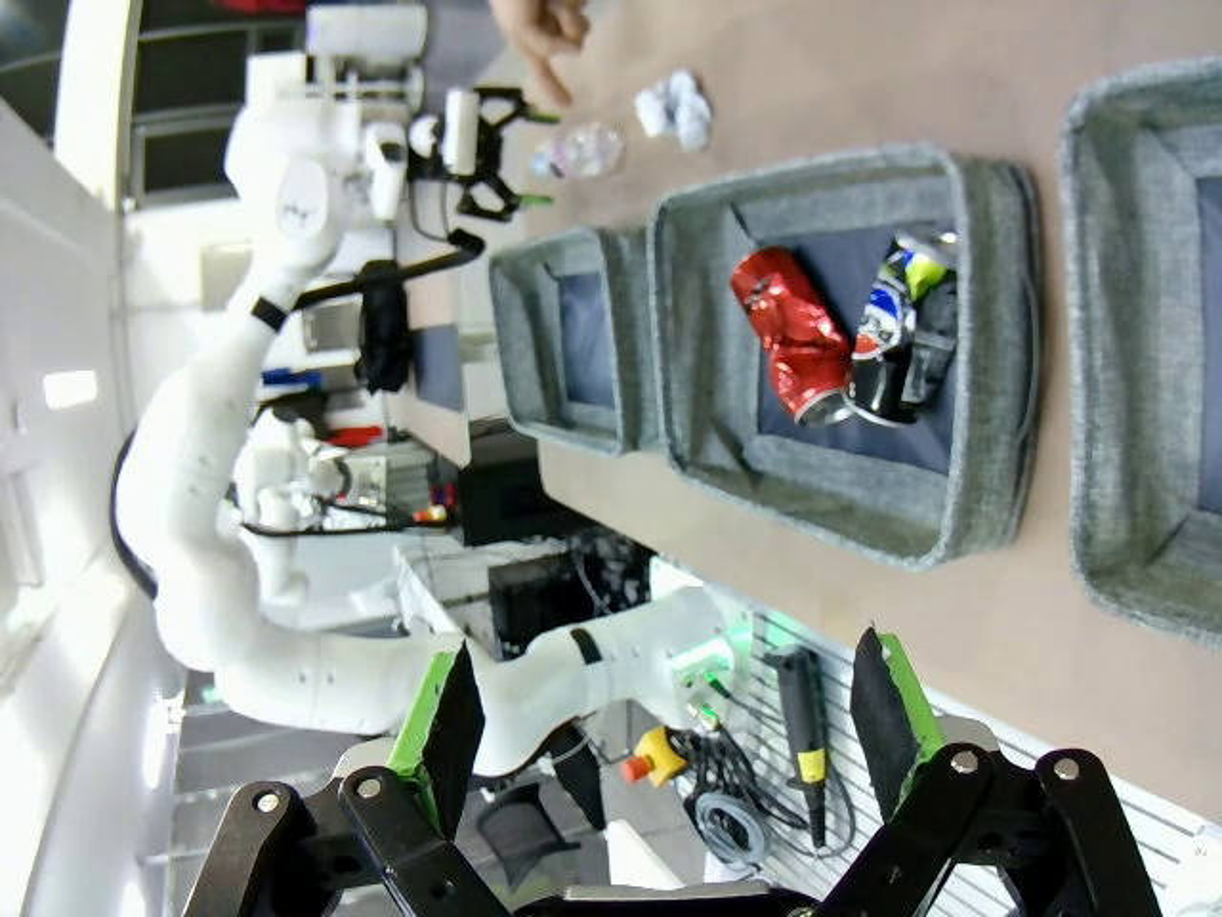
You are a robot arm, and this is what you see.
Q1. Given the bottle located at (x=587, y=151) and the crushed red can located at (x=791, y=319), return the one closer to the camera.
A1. crushed red can

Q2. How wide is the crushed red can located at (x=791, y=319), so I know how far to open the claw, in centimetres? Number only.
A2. 5

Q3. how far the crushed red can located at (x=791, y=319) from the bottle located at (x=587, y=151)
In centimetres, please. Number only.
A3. 37

